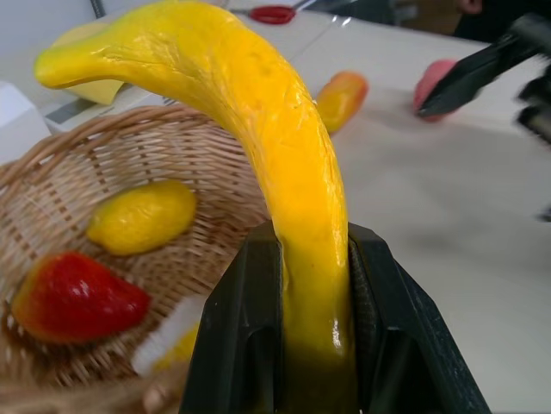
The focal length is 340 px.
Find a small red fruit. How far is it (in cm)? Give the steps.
Position in the image: (72, 297)
Edge pixels: (27, 275), (119, 332)
Span in pixels = √((119 − 27)² + (332 − 275)²) = 108 px
True span ≈ 6.4 cm
Distance from the camera = focal length × true span / span in pixels = 340 × 6.4 / 108 = 20.1 cm
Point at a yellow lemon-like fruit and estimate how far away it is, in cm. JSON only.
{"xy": [142, 216], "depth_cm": 24.2}
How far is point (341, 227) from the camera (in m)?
0.076
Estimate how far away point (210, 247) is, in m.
0.269
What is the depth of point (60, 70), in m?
0.112
